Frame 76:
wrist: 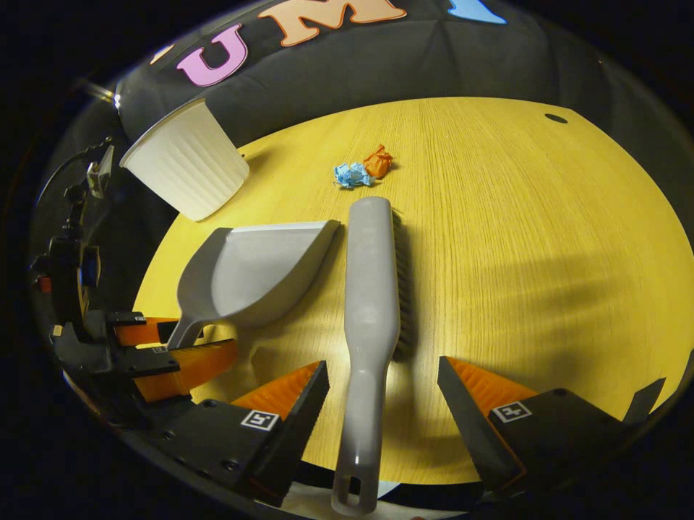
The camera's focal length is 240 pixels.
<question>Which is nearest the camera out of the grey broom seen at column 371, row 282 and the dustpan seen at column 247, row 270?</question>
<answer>the grey broom</answer>
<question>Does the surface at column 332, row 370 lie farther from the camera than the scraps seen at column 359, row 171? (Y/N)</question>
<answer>N</answer>
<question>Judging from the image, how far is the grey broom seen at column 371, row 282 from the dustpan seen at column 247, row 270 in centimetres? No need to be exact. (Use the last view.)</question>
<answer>about 19 centimeters</answer>
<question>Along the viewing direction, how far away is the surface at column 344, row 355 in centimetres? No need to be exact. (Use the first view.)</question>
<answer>about 18 centimeters</answer>
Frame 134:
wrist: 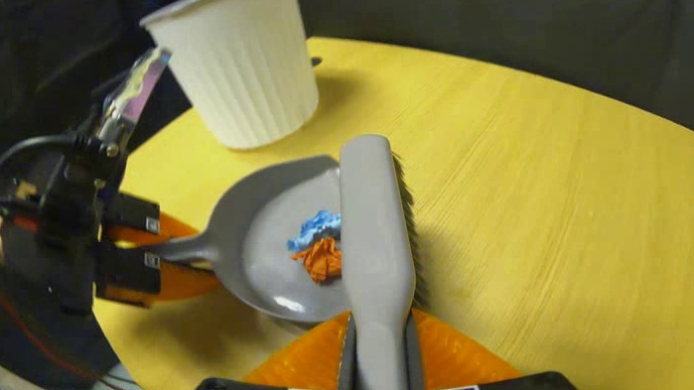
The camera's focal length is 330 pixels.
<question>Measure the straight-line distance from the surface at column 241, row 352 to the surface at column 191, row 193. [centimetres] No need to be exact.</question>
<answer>about 29 centimeters</answer>
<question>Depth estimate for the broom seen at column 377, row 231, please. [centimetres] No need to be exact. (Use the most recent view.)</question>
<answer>about 15 centimeters</answer>
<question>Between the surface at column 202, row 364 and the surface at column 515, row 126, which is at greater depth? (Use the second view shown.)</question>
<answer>the surface at column 515, row 126</answer>
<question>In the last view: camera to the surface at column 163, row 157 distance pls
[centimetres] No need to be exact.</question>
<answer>about 53 centimeters</answer>
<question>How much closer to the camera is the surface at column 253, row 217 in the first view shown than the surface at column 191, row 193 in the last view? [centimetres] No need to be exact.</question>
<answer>11 centimeters</answer>
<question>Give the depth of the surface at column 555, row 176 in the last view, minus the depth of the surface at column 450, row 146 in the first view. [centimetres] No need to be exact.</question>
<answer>6 centimeters</answer>
